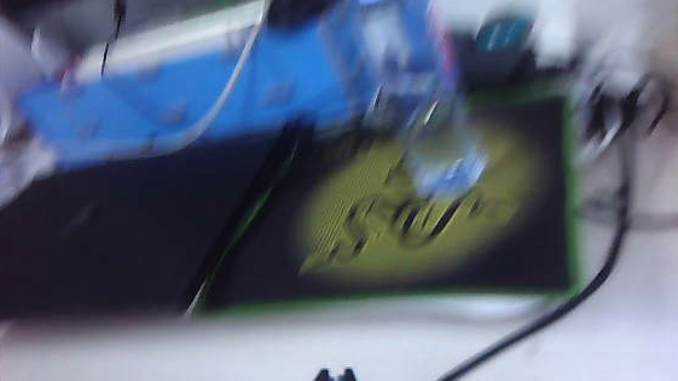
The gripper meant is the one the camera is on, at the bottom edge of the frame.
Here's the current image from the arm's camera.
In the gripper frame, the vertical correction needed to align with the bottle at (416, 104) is 0.091m down.
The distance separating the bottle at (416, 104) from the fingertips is 0.306m.
